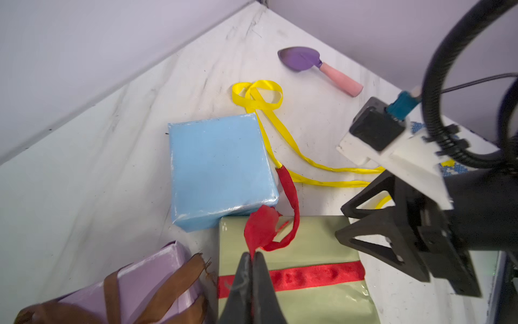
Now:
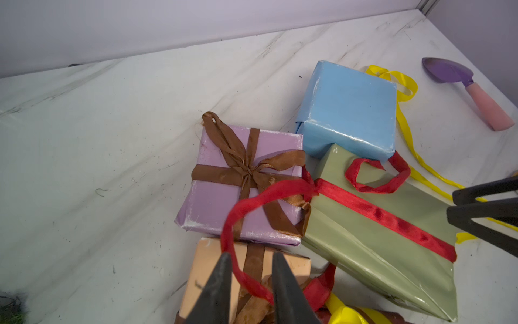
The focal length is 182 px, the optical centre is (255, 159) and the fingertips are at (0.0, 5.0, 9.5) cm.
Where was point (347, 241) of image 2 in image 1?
out of view
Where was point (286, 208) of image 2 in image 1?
out of view
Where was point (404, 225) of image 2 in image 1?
[313, 271]
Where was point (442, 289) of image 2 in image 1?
[366, 316]
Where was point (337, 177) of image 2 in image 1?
[236, 261]
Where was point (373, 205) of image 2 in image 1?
[280, 270]
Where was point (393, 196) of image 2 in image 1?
[295, 242]
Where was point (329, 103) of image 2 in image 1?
[193, 180]
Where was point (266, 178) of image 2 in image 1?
out of view
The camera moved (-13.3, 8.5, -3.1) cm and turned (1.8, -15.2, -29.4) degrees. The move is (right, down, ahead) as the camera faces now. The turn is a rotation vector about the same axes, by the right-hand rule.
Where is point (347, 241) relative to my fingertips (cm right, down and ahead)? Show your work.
Same point in image 1: out of view, so can't triangulate
Estimated depth ≈ 21.0 cm
Right of the camera ≈ 10.6 cm
Down from the camera ≈ 8.9 cm
From the fingertips = (right, down, depth) - fingertips = (10.6, 8.9, 21.0) - (0.0, 5.0, 9.5) = (10.6, 3.9, 11.5) cm
Between the fingers? no
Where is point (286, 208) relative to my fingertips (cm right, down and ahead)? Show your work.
Same point in image 1: out of view, so can't triangulate
Estimated depth ≈ 20.9 cm
Right of the camera ≈ 3.6 cm
Down from the camera ≈ 5.2 cm
From the fingertips = (right, down, depth) - fingertips = (3.6, 5.2, 20.9) - (0.0, 5.0, 9.5) = (3.6, 0.2, 11.4) cm
Between the fingers? no
